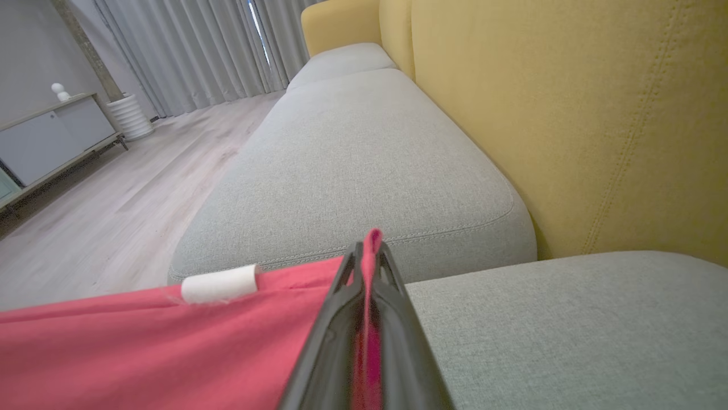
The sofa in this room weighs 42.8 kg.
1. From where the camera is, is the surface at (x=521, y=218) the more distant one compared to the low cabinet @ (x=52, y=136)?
No
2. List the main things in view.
Sofa, red fabric, gripper jaws, low cabinet, curtains, white pot, wooden floor
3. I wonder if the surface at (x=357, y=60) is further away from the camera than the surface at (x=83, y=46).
No
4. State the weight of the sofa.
42.8 kg
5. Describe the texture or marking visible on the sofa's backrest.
The backrest has a smooth-looking surface with a line of stitching running along a seam.
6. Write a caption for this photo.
A gripper holds a piece of red fabric with a white tag over a grey and yellow sofa.
